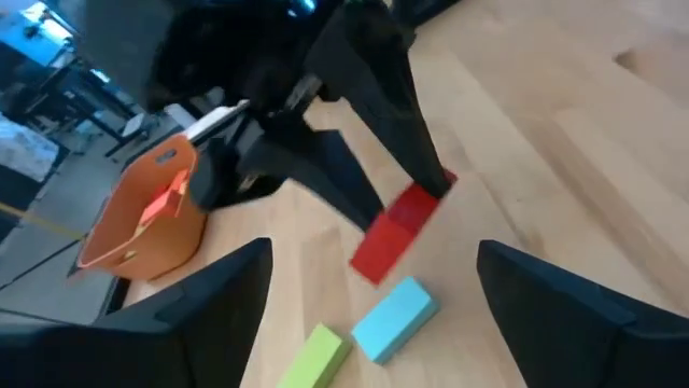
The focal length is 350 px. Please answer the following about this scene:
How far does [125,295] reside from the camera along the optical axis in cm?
48.6

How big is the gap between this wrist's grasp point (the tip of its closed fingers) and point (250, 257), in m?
0.041

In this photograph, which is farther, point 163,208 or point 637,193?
point 163,208

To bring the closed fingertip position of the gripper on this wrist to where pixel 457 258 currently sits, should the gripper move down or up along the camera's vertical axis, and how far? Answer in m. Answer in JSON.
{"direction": "down", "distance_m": 0.027}

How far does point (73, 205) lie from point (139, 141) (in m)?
1.005

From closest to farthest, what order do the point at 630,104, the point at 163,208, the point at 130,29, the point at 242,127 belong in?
1. the point at 130,29
2. the point at 242,127
3. the point at 630,104
4. the point at 163,208

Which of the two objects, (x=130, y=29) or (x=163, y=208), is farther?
(x=163, y=208)

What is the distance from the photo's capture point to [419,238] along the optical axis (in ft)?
0.955

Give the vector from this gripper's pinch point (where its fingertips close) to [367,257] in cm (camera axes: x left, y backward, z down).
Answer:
(0.2, -2.8, 0.4)

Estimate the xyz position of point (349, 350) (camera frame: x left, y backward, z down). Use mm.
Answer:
(-2, -265, 117)

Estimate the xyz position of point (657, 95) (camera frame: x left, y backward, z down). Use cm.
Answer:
(-22.8, -25.4, -7.5)

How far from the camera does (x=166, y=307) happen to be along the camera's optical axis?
2.51 inches

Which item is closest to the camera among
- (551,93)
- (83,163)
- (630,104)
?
(630,104)

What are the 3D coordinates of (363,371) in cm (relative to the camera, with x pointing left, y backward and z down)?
(-1.2, -25.1, 12.5)

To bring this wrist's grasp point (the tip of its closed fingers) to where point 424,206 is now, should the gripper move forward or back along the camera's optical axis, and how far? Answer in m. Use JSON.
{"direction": "forward", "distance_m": 0.033}

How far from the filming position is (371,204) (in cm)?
16.9

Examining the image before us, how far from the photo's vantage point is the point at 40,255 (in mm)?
3447

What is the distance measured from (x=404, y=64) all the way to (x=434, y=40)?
1.103 ft

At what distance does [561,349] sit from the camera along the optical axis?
0.245ft

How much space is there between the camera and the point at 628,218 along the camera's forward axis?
218 millimetres

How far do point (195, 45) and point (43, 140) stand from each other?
525.0cm

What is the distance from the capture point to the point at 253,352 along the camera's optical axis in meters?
0.313

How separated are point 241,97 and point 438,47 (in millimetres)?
345

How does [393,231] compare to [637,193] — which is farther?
[637,193]

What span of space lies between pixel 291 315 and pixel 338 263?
63 mm

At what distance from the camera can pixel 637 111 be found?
0.837 feet

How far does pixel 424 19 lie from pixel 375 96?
16.63 inches
